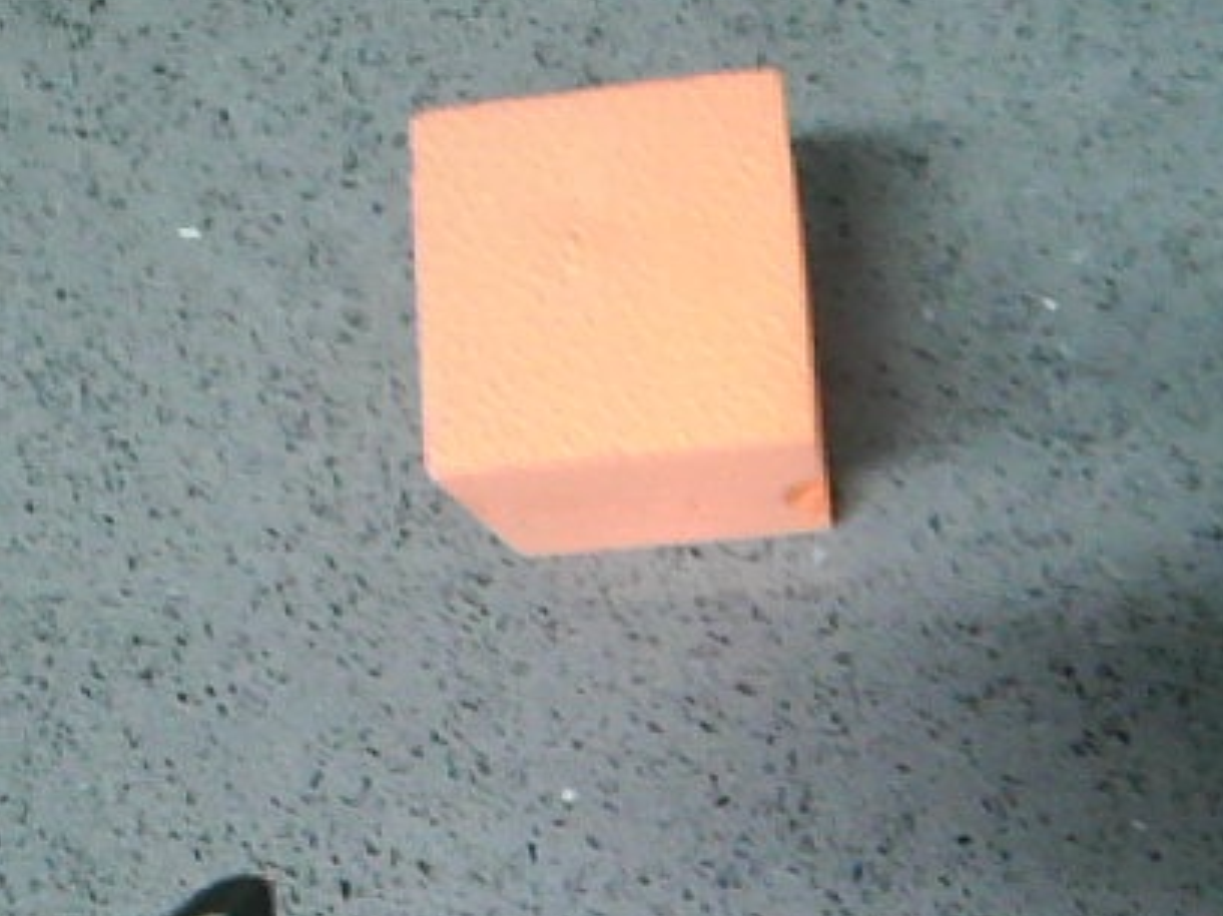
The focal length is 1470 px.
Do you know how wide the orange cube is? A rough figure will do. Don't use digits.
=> six centimetres
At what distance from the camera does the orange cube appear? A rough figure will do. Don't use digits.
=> twenty-three centimetres
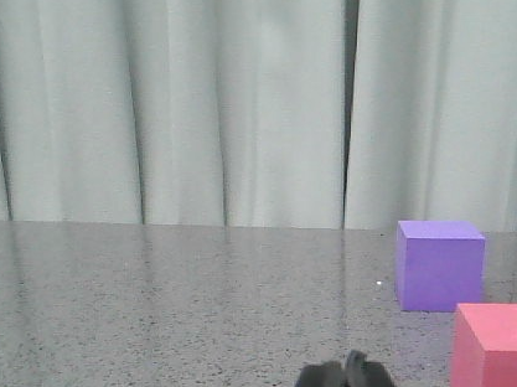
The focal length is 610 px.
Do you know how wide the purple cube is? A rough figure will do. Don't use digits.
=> seven centimetres
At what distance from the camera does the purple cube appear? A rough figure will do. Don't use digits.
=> forty-six centimetres
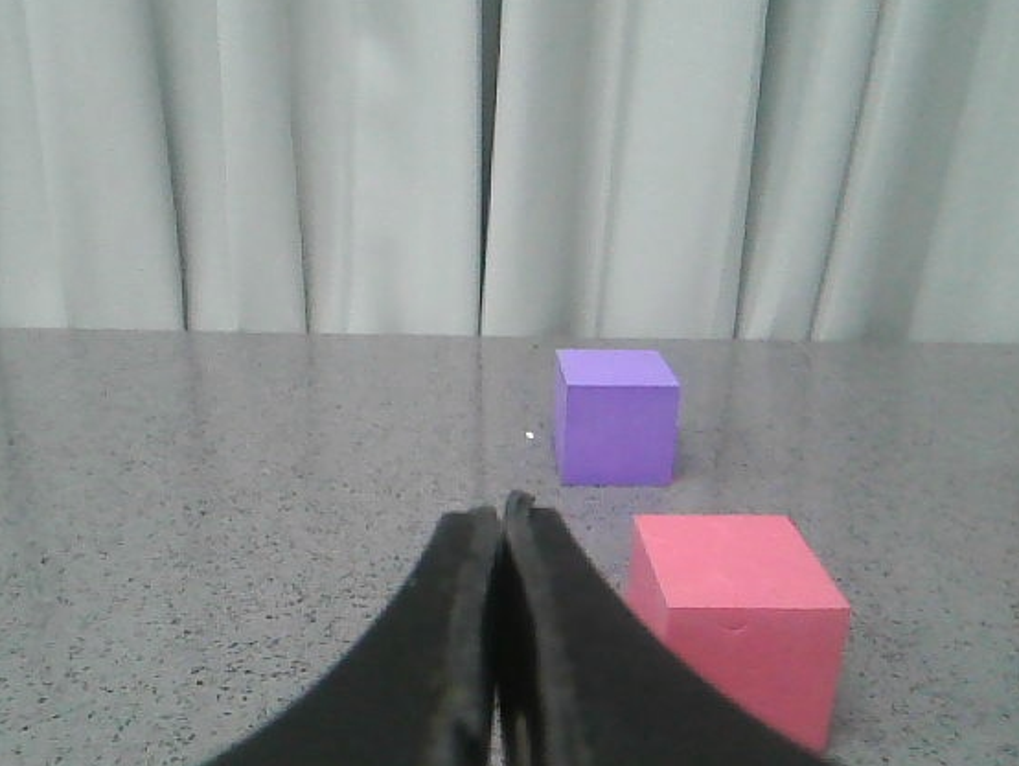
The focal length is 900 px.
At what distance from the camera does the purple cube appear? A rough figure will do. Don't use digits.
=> forty-eight centimetres
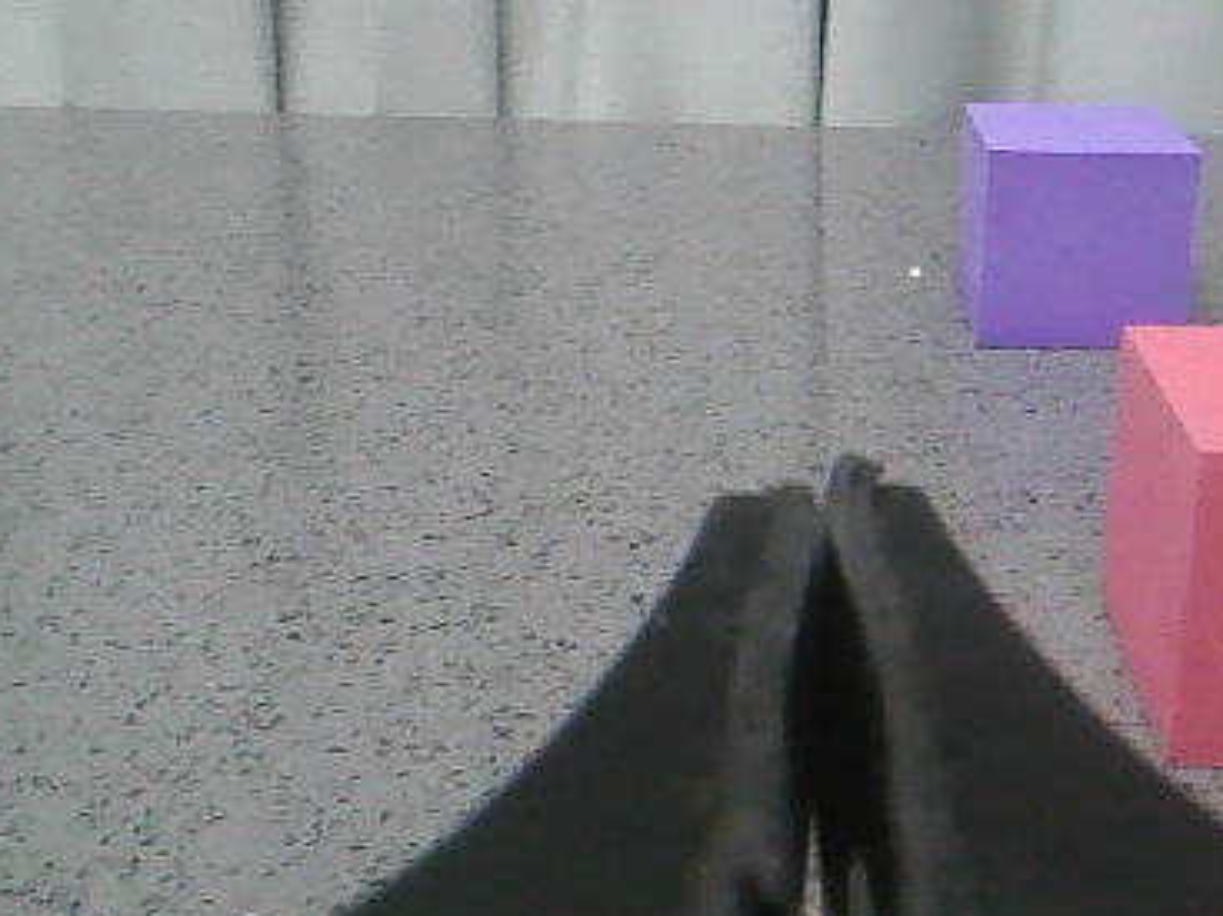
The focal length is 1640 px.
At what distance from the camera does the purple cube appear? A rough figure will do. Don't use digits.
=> forty-six centimetres
